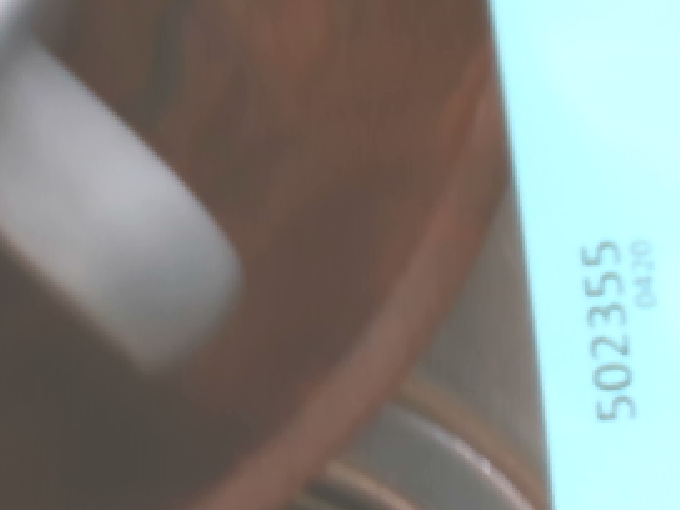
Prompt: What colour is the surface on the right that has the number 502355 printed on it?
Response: It is a pale cyan blue.

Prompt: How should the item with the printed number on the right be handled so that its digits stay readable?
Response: Hold it by its edges and avoid rubbing the printed digits.

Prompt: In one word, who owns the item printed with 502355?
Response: Unknown

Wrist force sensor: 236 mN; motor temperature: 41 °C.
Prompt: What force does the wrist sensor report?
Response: The wrist force sensor reports 236 mN.

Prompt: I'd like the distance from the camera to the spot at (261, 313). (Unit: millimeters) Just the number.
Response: 168

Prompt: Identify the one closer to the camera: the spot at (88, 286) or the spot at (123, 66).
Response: spot at (88, 286)

